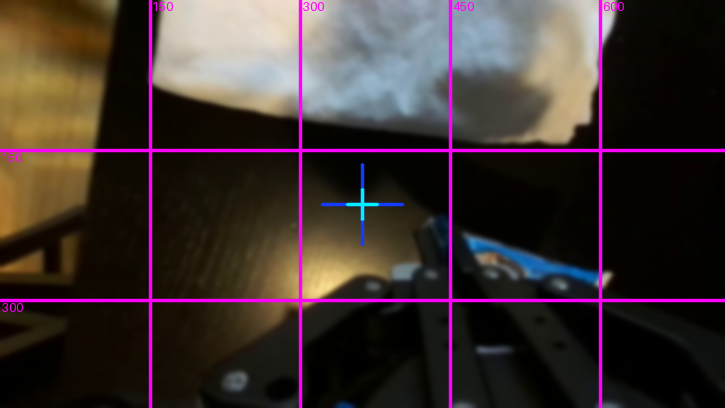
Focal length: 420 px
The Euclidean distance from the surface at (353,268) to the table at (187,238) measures 11 centimeters.
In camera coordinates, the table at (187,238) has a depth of 27 centimeters.
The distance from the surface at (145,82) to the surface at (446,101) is 18 centimeters.
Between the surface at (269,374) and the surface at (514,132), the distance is 22 centimeters.
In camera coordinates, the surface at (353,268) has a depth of 28 centimeters.
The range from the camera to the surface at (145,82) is 26 centimeters.
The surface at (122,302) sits 28 centimeters from the camera.
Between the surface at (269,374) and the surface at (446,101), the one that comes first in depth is the surface at (269,374).
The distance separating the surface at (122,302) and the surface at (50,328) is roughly 18 centimeters.
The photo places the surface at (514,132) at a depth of 26 centimeters.
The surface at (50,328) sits 39 centimeters from the camera.
